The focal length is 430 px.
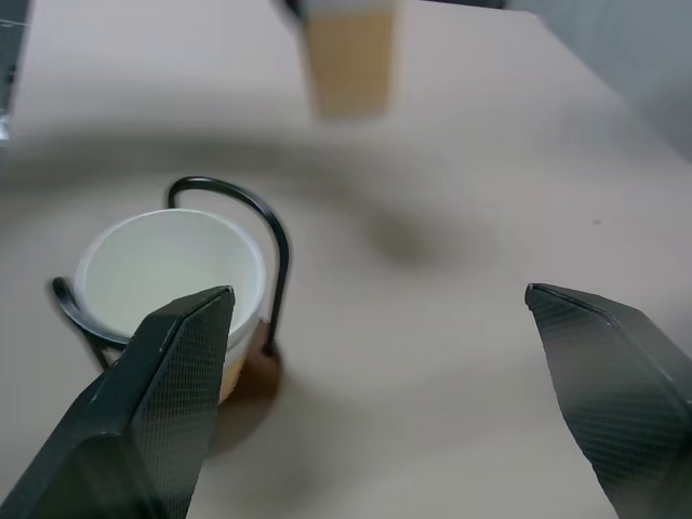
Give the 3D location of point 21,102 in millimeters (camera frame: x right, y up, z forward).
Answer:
(-281, 139, 370)

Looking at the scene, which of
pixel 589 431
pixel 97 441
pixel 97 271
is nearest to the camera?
pixel 97 441

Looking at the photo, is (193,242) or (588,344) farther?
(193,242)

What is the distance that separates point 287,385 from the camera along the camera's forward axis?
10.60 inches

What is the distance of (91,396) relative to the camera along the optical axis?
0.201ft

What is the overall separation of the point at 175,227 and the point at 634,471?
0.174 metres

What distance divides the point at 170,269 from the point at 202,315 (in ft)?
0.374

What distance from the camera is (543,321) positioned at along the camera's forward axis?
0.096m

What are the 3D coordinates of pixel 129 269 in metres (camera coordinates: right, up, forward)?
(-0.087, -0.004, 0.174)

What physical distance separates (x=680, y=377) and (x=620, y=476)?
0.80 inches

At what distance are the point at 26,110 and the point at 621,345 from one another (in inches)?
18.01

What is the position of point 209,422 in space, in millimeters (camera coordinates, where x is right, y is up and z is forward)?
(-27, -33, 86)

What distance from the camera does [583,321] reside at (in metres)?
0.081

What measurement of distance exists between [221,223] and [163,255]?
28 millimetres

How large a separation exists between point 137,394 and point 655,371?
7.7 cm

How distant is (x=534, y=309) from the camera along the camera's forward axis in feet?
0.328

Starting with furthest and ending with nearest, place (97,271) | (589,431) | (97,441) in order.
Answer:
(97,271)
(589,431)
(97,441)

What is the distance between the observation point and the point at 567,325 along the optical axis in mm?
86

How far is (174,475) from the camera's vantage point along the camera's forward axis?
0.226 ft

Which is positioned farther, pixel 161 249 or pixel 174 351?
pixel 161 249

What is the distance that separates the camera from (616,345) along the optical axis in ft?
0.234

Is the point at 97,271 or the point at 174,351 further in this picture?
the point at 97,271

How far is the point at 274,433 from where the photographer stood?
25.0 cm
